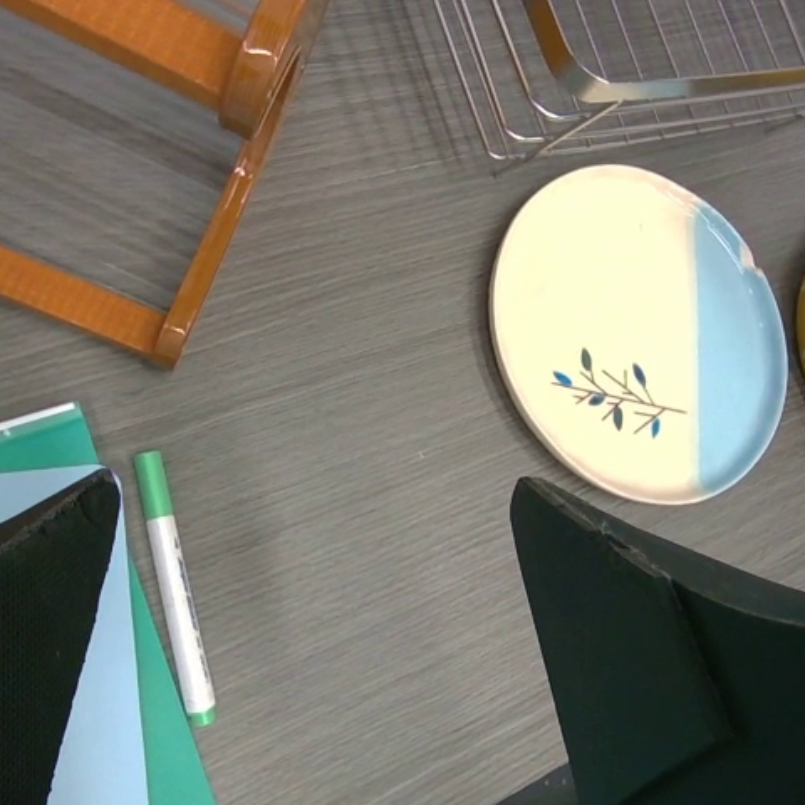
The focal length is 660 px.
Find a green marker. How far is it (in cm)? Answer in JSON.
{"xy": [193, 678], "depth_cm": 28.4}
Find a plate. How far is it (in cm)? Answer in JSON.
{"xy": [638, 331], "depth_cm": 39.1}
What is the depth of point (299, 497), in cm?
32.3
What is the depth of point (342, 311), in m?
0.348
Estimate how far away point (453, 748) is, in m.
0.320
